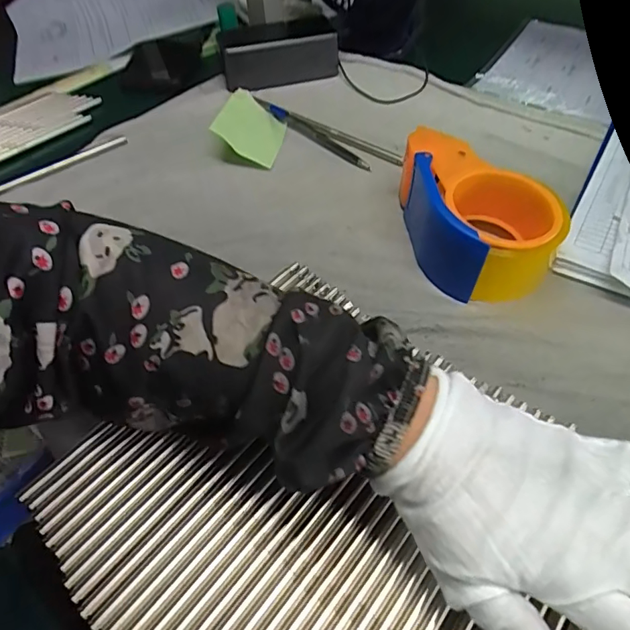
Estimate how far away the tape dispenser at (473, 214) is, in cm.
36.7
